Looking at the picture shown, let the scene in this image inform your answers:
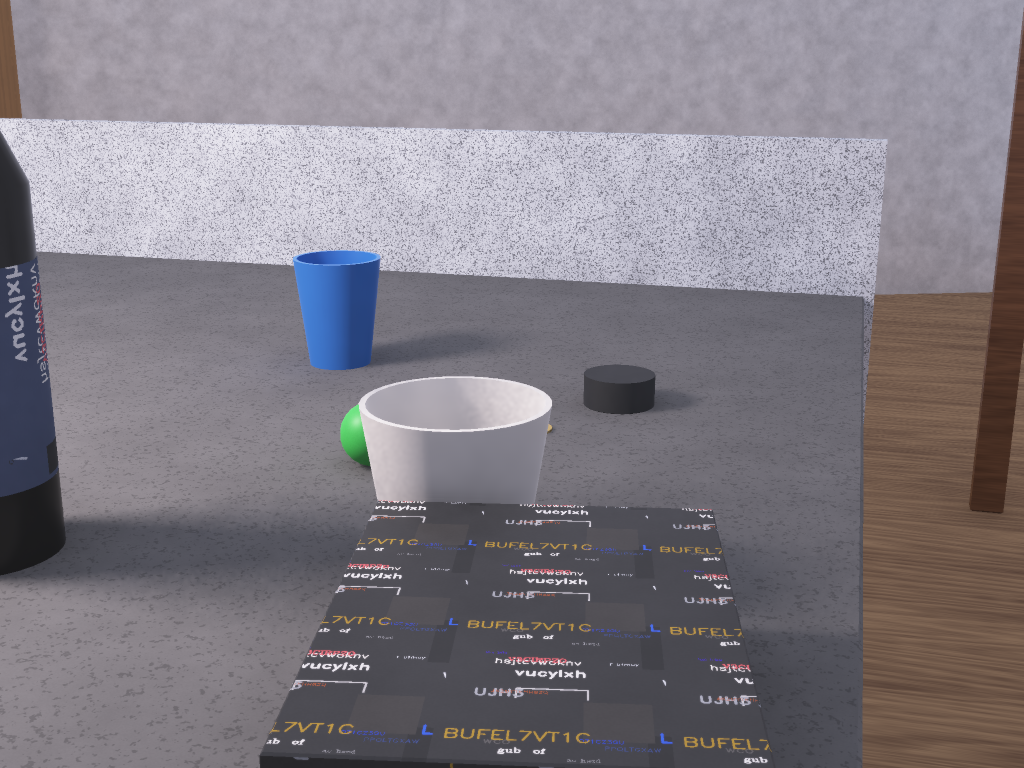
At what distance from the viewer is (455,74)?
158.10 inches

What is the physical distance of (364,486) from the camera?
729 mm

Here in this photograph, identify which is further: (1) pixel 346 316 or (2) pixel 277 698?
(1) pixel 346 316

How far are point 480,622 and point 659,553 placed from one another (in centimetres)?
9.2

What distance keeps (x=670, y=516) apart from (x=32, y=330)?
1.045 feet

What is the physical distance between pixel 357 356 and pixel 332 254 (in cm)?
9.1

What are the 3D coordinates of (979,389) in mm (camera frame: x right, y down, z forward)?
(1211, 14, 3221)

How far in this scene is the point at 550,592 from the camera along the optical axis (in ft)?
1.511

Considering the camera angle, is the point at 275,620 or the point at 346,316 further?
the point at 346,316

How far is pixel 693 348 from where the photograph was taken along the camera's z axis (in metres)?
1.049

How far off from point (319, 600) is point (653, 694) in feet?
0.771

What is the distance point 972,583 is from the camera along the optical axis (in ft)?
6.846

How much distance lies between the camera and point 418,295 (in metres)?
1.256

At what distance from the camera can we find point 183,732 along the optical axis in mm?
473

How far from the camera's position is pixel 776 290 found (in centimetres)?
127.8

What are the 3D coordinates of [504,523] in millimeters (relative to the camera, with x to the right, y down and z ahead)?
(-3, 59, 525)

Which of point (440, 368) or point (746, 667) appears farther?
point (440, 368)
